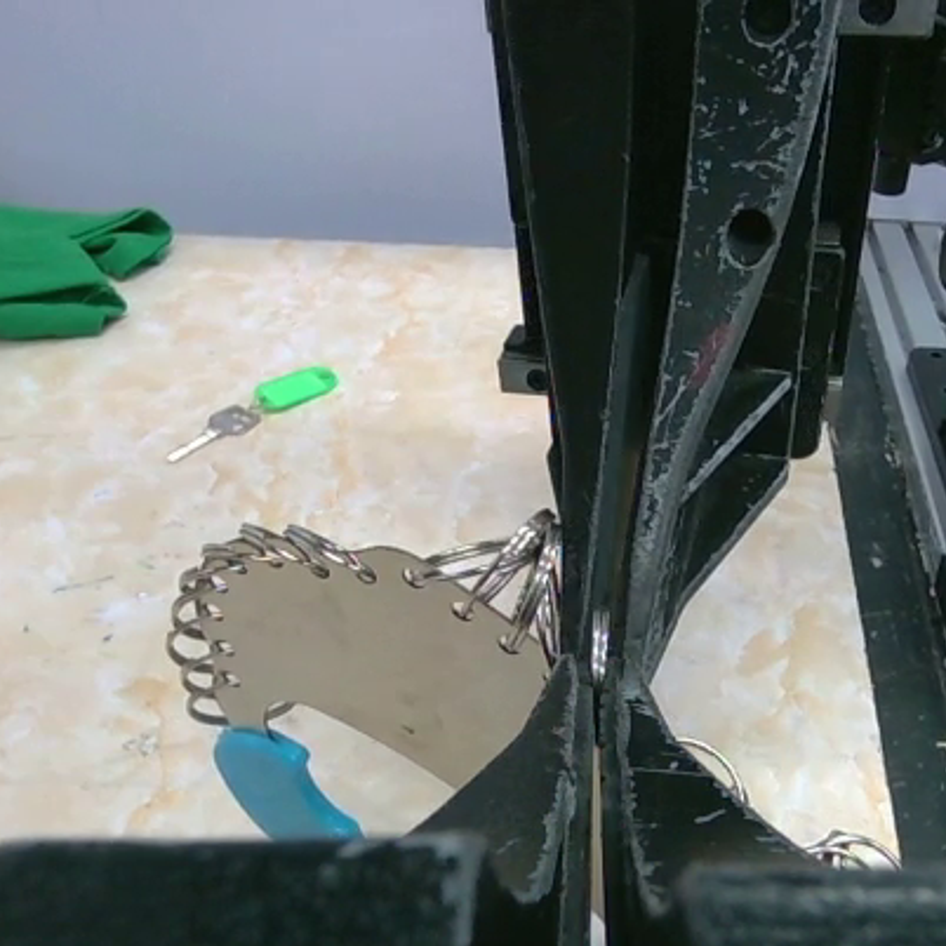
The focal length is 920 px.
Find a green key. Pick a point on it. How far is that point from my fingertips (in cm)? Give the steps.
Where the fingertips would meet: at (601, 684), depth: about 14.9 cm
Green key: at (283, 394), depth: about 50.0 cm
Ahead = object depth - fingertip depth = 50.0 - 14.9 = 35.1 cm
Right of the fingertips: about -17.1 cm
Down from the fingertips: about -11.3 cm
Straight-line distance = sqrt(ahead^2 + right^2 + down^2) = sqrt(35.1^2 + (-17.1)^2 + (-11.3)^2) = 40.6 cm
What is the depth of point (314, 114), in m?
0.676
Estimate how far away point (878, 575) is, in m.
0.427
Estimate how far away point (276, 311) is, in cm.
58.3
